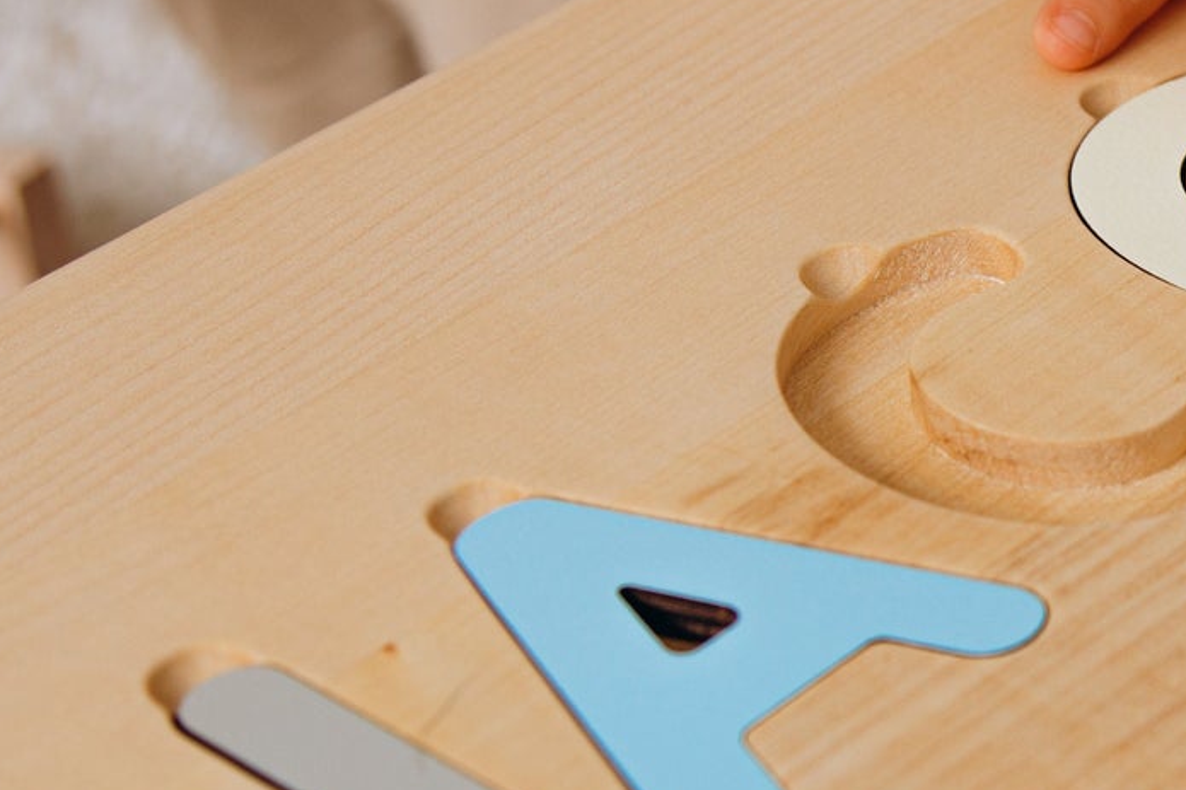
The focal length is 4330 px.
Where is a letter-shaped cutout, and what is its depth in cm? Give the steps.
Location: (719, 671)
Edges: (500, 621), (1019, 647)
Apparent size = √((1019 - 500)² + (647 - 621)²) = 520 px
Real size ≈ 6.7 cm
Depth = focal length · real size / apparent size = 4330 · 6.7 / 520 = 55.8 cm
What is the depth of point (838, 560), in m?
0.570
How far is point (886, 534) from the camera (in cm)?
57.5
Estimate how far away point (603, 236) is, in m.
0.620
